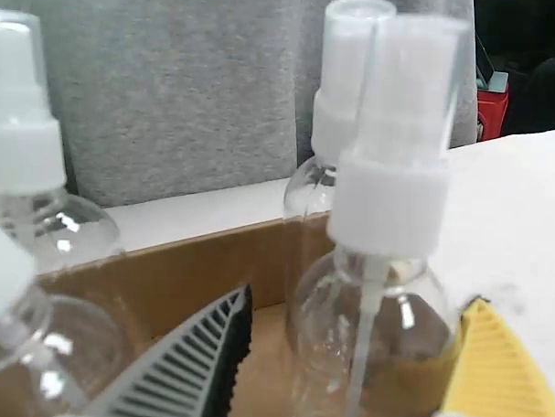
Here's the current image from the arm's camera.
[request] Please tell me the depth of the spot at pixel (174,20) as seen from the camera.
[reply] 260 millimetres, roughly.
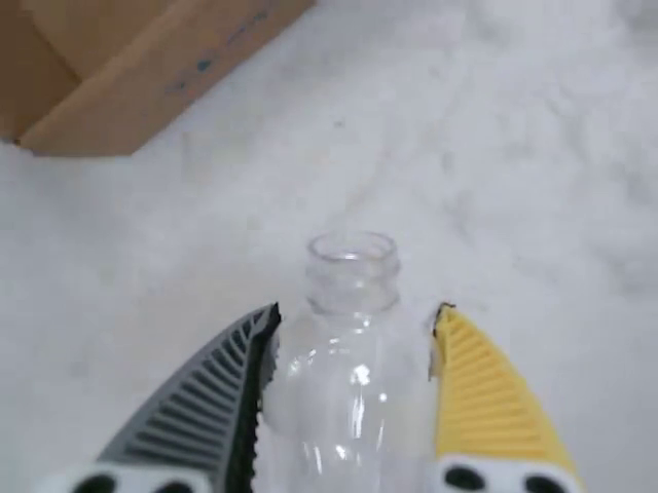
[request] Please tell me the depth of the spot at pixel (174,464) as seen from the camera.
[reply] 76 millimetres, roughly.
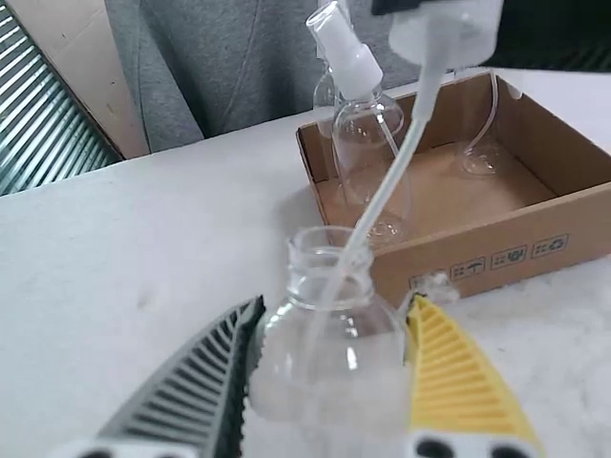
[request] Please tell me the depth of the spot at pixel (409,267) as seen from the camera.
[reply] 223 millimetres, roughly.
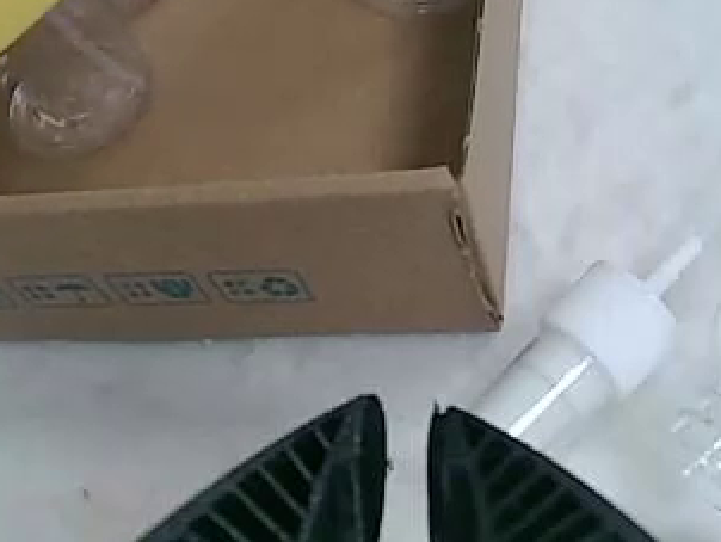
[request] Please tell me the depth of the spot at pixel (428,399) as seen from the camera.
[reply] 223 millimetres, roughly.
